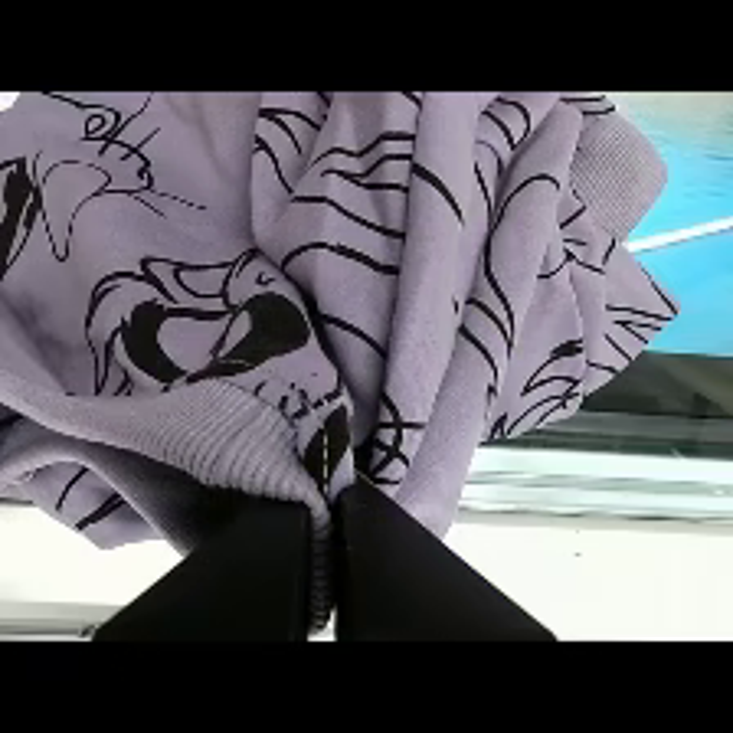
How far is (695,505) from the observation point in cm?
44.1

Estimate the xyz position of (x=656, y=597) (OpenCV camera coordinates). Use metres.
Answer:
(0.207, 0.117, 0.460)

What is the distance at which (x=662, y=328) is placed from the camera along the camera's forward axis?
386 mm

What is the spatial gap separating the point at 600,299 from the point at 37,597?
1.149 ft

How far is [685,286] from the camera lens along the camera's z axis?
0.393m

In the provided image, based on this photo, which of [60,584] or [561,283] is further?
[60,584]

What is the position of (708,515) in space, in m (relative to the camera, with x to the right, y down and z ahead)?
(0.230, 0.065, 0.444)

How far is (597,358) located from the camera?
0.368 meters

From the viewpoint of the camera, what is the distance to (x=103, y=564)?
43.6cm

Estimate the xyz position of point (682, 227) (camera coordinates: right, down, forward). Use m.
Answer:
(0.185, -0.090, 0.382)

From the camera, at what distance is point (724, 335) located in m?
0.404

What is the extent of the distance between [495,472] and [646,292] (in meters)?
0.125

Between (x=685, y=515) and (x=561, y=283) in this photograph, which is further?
(x=685, y=515)

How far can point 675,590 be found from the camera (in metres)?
0.459

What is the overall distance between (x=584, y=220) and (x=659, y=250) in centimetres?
6.4

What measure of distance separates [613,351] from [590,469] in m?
0.085

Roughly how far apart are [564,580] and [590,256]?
20.6cm

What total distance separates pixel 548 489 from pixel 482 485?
39 millimetres

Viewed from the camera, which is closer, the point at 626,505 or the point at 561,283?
the point at 561,283

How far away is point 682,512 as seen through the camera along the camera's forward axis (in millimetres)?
442

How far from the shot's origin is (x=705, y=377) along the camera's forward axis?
0.414m
